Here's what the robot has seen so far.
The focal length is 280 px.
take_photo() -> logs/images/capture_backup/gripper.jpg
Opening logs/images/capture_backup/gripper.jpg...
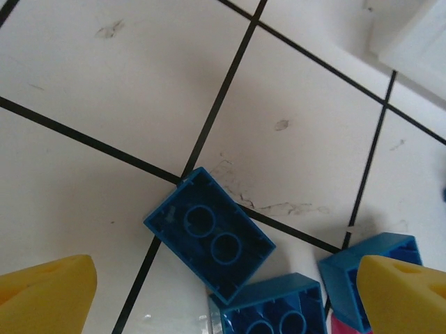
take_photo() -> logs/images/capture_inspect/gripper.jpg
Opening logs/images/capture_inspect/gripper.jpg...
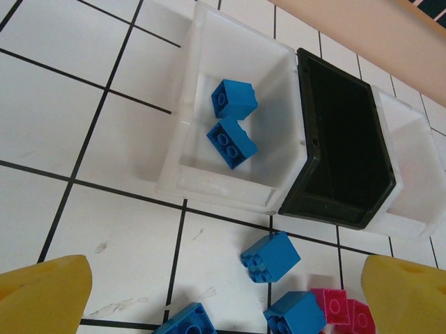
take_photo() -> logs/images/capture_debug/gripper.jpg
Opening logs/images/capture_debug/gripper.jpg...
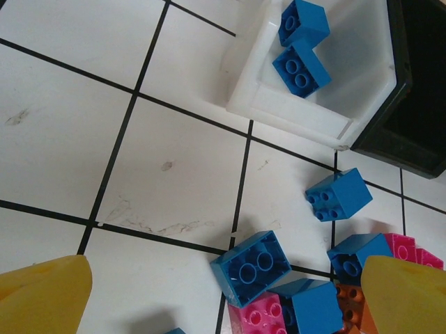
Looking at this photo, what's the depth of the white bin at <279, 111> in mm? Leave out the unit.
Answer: 211
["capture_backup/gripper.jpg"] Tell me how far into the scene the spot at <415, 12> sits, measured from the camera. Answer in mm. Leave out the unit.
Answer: 131
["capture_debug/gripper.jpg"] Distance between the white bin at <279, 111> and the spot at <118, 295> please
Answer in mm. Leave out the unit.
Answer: 168
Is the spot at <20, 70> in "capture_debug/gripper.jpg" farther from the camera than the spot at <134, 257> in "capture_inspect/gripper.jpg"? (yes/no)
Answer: No.
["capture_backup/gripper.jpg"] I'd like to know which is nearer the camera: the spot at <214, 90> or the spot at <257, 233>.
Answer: spot at <257, 233>
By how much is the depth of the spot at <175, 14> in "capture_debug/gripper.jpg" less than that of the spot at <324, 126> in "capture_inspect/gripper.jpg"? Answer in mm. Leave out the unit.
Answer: 153
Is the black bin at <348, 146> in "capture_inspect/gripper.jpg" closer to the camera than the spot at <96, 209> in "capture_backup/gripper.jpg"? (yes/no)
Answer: No.
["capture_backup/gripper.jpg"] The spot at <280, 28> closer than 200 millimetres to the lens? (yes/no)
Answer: Yes.
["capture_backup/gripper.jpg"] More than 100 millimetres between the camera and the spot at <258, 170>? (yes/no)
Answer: Yes.
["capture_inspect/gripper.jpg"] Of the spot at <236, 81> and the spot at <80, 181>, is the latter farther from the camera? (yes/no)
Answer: No.
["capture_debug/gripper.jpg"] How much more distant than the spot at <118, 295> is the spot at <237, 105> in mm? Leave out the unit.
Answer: 32
